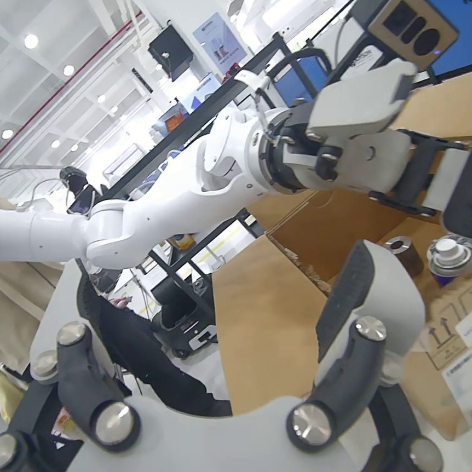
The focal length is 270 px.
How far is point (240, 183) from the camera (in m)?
0.287
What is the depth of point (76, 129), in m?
5.359
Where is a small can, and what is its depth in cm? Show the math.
Position in the image: (451, 259)
Endpoints: (430, 270), (465, 246)
Apparent size = √((465 − 430)² + (270 − 246)²) = 42 px
Physical size ≈ 3.8 cm
Distance = focal length × physical size ÷ apparent size = 270 × 3.8 ÷ 42 = 24.4 cm
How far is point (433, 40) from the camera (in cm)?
15.7
